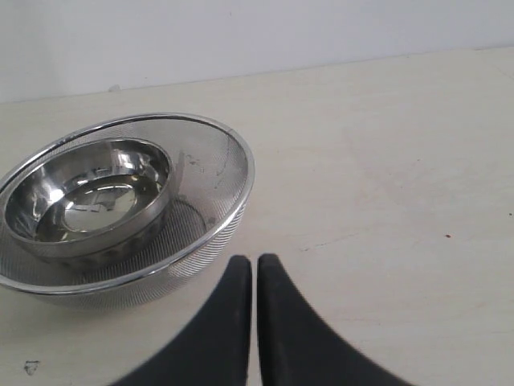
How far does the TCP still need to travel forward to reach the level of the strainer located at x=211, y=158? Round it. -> Approx. 28 cm
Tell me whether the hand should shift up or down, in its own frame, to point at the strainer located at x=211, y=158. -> Down
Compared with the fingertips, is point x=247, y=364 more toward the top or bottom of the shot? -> Bottom
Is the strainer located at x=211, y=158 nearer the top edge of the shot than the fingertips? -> Yes
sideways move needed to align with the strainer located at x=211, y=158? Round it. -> Left: 4 cm
